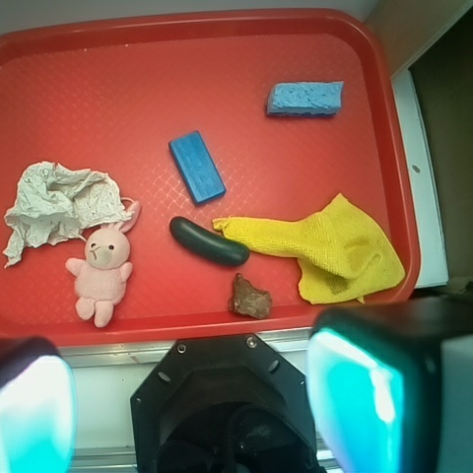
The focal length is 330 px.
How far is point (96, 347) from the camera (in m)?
0.279
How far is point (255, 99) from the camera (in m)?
0.305
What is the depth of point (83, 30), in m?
0.296
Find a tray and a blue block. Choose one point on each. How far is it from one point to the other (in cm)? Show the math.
Tray: at (93, 88), depth ≈ 30.2 cm
Blue block: at (196, 167), depth ≈ 27.9 cm
Offset across the image ≈ 12.7 cm
Depth offset = 30.2 - 27.9 = 2.3 cm
Distance = √(offset across the image² + depth offset²) = √(12.7² + 2.3²) = 12.9 cm
